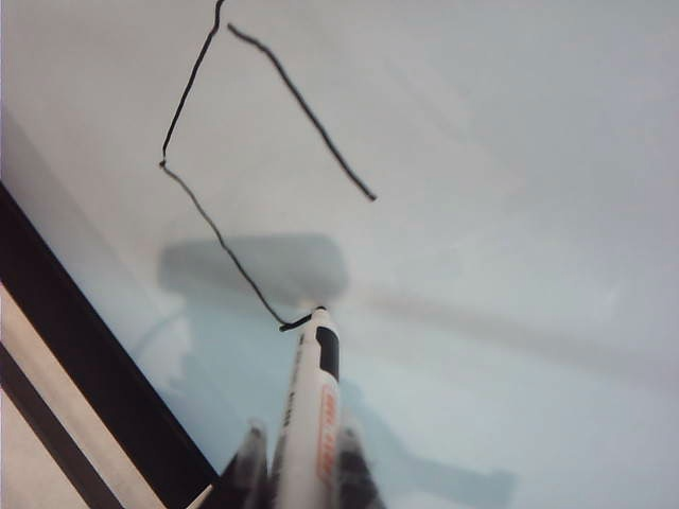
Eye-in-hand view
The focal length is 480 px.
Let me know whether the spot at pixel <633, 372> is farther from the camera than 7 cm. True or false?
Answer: True
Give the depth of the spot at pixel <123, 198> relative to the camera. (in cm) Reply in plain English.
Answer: Looking through the camera, the spot at pixel <123, 198> is about 25.1 cm away.
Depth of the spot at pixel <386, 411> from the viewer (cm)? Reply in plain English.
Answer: The camera sees the spot at pixel <386, 411> at a depth of 19.2 cm.
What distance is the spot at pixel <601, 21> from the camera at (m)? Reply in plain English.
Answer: The spot at pixel <601, 21> has a depth from the camera of 0.102 m.
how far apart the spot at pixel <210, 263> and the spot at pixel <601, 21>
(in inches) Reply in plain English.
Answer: The straight-line distance between the spot at pixel <210, 263> and the spot at pixel <601, 21> is 7.0 in.
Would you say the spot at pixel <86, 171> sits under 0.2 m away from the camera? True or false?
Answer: False
